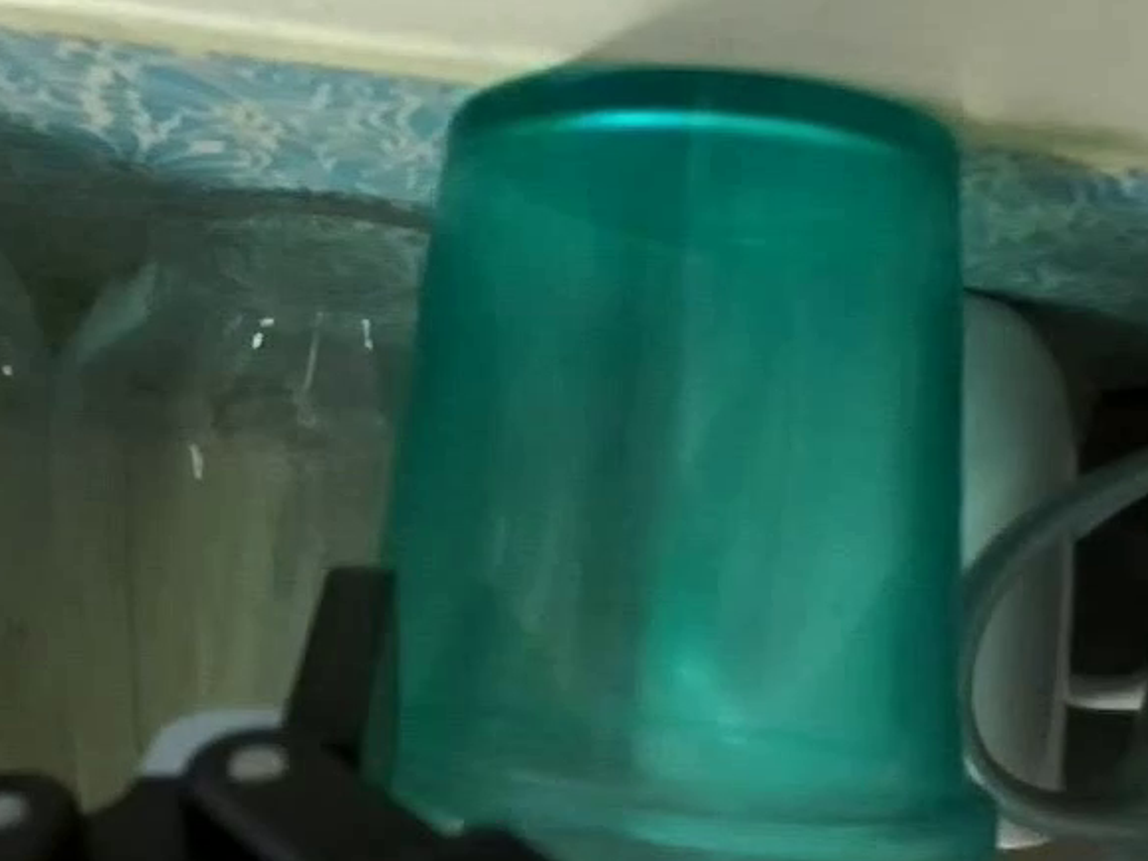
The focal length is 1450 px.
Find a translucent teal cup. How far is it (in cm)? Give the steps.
Location: (677, 494)
Edge pixels: (393, 511), (956, 511)
Size in pixels = 956 - 393 = 563 px
Real size ≈ 6.5 cm
Distance = focal length * real size / size in pixels = 1450 * 6.5 / 563 = 16.7 cm
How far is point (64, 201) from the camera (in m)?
0.257
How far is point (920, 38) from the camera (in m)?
0.169
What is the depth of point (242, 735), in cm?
11.8
